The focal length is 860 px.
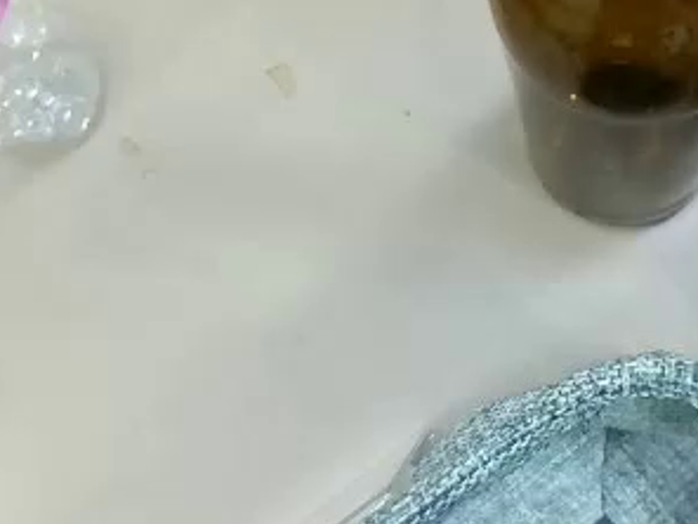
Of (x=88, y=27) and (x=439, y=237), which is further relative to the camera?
(x=88, y=27)

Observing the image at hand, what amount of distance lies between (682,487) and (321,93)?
0.531ft

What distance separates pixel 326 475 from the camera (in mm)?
251

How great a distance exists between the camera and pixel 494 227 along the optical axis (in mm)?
250

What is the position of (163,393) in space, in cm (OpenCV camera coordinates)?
(-6.0, 4.2, 26.9)

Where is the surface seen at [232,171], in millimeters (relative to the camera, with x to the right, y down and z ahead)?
(-38, -30, 276)

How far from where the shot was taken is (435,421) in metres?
0.245

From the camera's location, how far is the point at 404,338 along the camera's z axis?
252 millimetres

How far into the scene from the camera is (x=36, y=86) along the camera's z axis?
260 millimetres

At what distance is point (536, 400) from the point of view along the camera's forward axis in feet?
0.526

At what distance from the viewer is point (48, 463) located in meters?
0.277

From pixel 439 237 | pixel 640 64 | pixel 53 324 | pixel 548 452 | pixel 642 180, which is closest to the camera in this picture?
pixel 640 64

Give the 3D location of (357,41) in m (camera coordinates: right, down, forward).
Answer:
(0.003, -0.072, 0.272)

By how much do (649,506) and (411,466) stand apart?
71 millimetres

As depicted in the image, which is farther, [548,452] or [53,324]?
[53,324]

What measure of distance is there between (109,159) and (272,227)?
68 mm

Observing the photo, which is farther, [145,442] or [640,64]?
[145,442]

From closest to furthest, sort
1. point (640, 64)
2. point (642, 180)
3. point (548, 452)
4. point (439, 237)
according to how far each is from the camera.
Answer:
point (640, 64) < point (548, 452) < point (642, 180) < point (439, 237)

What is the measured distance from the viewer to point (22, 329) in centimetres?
28.9

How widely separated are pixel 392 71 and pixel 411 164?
0.103ft

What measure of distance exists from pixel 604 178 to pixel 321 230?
9.5cm

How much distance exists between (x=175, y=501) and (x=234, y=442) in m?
0.029

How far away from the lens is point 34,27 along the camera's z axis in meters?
0.248
